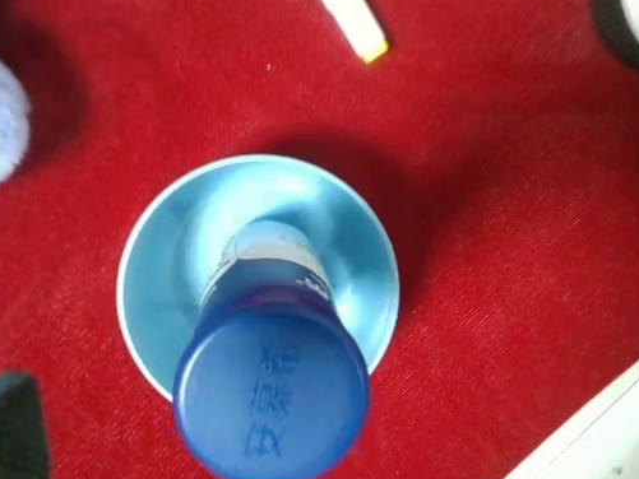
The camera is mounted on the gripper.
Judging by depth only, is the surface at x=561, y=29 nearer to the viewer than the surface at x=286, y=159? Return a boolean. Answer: False
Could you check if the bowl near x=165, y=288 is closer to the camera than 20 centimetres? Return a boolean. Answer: False
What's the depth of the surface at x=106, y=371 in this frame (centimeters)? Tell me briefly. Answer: About 37.5 centimetres.
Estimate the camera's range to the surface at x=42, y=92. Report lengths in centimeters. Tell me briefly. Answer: It's roughly 35.3 centimetres from the lens.
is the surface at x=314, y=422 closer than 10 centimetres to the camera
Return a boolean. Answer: False
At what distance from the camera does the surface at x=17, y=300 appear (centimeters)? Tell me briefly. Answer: The camera is 36.6 centimetres from the surface at x=17, y=300.
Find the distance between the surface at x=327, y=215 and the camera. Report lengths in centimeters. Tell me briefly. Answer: It's 36.6 centimetres away.
